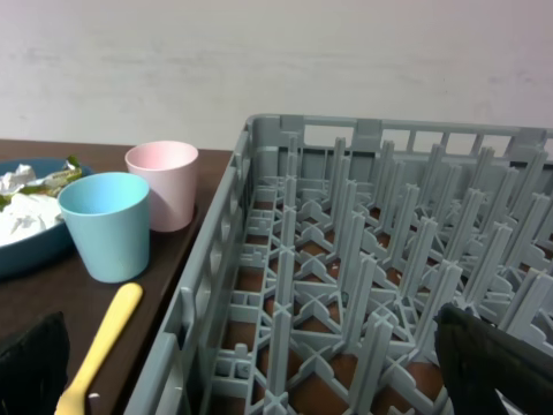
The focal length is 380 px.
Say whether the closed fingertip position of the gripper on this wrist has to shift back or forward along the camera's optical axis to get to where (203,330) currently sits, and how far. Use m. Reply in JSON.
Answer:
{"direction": "forward", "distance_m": 0.136}

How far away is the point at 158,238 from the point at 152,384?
0.256 m

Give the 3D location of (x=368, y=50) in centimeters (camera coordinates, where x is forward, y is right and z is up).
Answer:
(53.9, 12.8, 22.2)

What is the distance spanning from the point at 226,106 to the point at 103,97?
20.1 centimetres

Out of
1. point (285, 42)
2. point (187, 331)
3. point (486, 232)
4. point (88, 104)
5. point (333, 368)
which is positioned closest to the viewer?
point (187, 331)

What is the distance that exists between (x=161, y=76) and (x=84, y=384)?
1.486 ft

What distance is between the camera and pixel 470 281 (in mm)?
326

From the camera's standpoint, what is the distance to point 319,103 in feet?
1.895

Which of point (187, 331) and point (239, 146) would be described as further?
point (239, 146)

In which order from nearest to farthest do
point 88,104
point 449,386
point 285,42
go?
point 449,386 → point 285,42 → point 88,104

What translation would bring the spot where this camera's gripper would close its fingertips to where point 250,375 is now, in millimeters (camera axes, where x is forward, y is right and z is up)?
(159, -9, -80)

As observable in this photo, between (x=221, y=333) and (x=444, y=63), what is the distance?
19.12 inches

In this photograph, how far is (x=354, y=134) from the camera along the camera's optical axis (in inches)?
18.73

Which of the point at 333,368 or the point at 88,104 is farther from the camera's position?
the point at 88,104

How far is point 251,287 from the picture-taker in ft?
1.113

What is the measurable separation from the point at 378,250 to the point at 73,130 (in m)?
0.533

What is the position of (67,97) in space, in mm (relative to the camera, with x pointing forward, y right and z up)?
(581, -342, 180)

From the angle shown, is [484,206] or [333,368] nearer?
[333,368]

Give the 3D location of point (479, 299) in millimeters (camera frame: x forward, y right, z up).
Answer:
(324, 167, -76)

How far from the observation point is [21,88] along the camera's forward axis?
575 millimetres

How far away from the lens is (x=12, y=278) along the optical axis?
0.331 metres

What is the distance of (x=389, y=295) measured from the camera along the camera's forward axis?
33.1 centimetres

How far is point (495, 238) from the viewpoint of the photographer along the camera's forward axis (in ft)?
0.958

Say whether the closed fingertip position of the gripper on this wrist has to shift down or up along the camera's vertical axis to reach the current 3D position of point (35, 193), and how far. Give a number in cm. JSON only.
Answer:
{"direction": "up", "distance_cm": 4.9}

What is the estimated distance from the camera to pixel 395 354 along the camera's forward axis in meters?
0.285

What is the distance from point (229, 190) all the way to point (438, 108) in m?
0.410

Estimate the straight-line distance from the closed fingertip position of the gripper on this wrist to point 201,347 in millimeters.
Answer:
144
